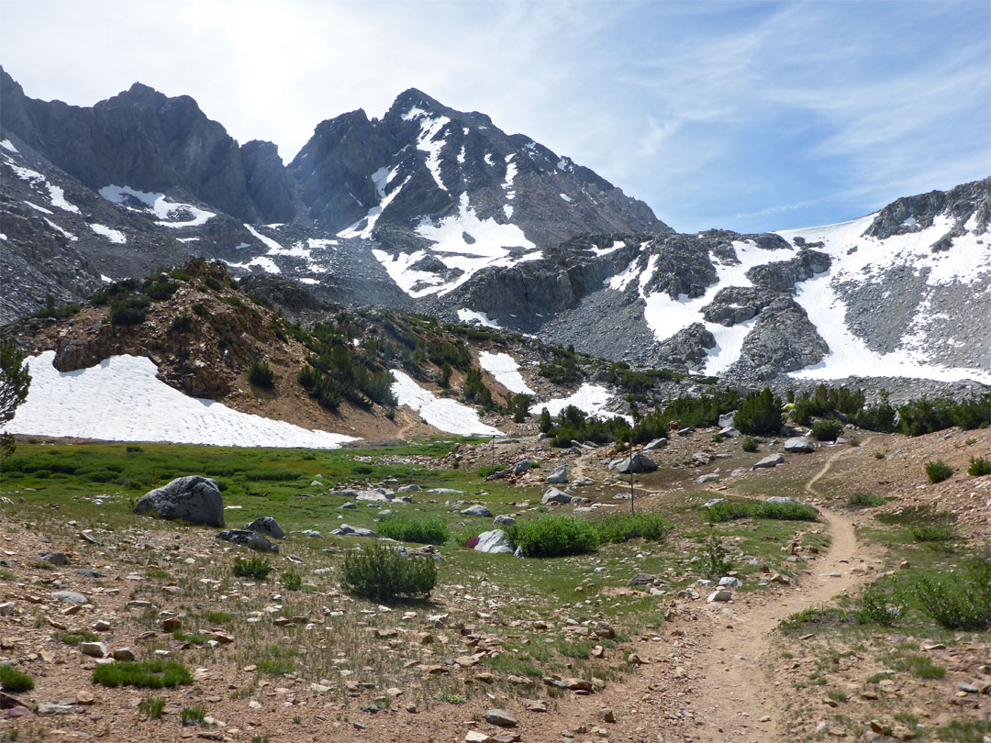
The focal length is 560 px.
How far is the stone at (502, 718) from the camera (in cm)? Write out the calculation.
Edges: (484, 714), (517, 723)
Actual span ≈ 41.4 cm
Span in the image = sqrt((517 - 484)^2 + (723 - 714)^2) = 34 px
Depth = focal length * actual span / span in the image = 560 * 41.4 / 34 = 681.9 cm
